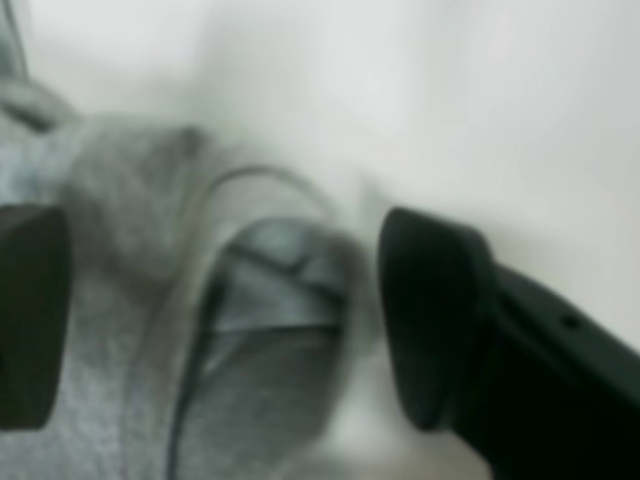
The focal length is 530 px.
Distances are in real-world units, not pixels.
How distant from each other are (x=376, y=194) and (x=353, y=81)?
0.04m

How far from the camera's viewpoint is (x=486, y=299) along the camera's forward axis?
7.9cm

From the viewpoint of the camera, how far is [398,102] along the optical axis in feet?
0.54

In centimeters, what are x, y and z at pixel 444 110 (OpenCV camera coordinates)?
(3.4, -3.6, 15.9)

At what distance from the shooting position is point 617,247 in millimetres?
146

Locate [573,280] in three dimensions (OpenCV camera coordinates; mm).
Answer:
(63, 11, 147)

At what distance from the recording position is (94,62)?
190 millimetres

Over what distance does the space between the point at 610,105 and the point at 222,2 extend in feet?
0.39

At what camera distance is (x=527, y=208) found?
0.497 feet

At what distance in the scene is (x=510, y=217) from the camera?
15.2 cm

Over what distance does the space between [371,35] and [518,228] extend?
7.1cm

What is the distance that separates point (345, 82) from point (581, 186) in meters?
0.07

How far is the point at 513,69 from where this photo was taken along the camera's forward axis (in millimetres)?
155

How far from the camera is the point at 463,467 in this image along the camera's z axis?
0.483 ft

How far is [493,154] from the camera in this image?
0.15m

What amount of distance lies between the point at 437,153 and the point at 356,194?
0.080 ft

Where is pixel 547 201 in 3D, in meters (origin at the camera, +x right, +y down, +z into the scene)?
(0.057, -0.009, 0.151)
